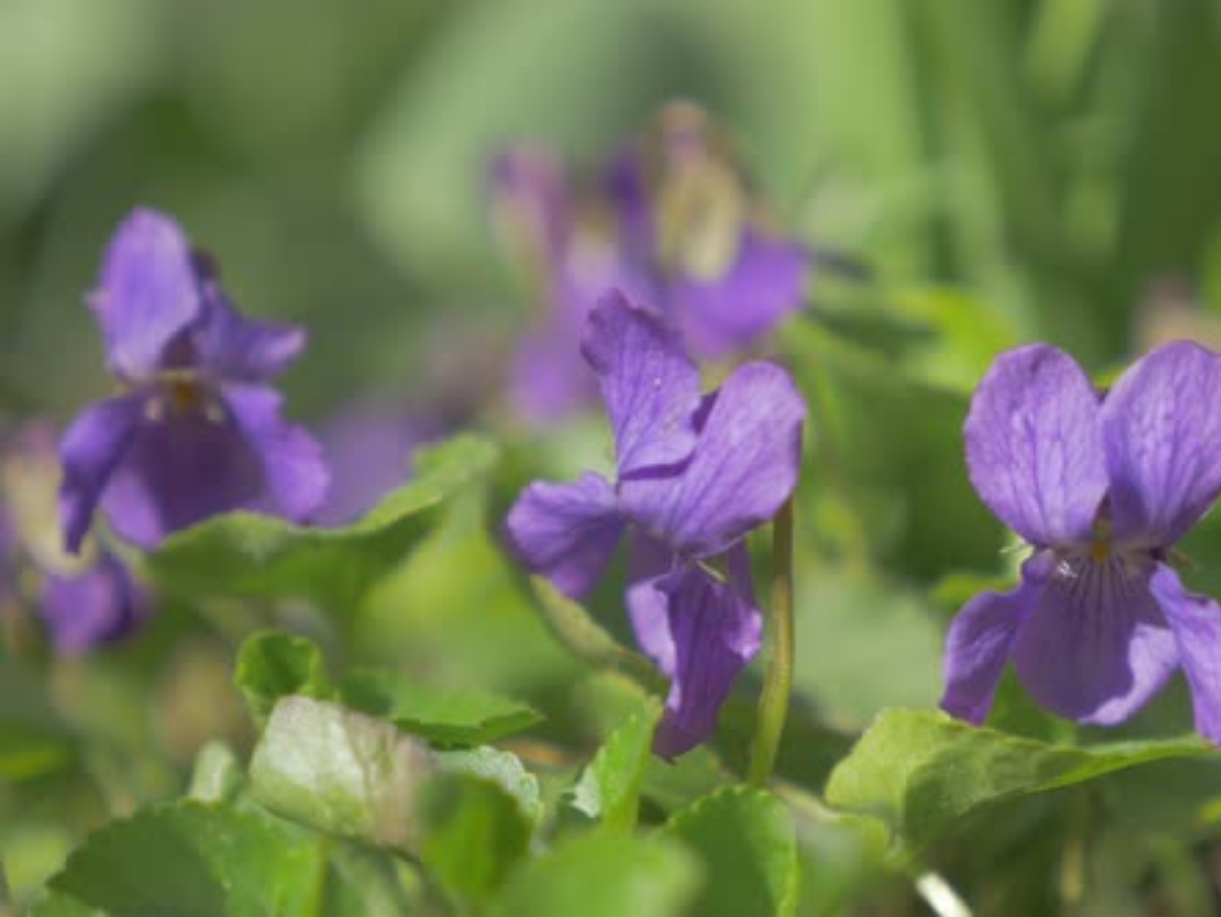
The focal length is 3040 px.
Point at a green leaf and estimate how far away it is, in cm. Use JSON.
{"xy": [965, 769], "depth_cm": 14.6}
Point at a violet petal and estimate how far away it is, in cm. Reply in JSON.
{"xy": [1169, 440], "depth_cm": 14.3}
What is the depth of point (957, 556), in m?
0.21
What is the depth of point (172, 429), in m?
0.17
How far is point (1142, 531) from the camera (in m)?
0.14
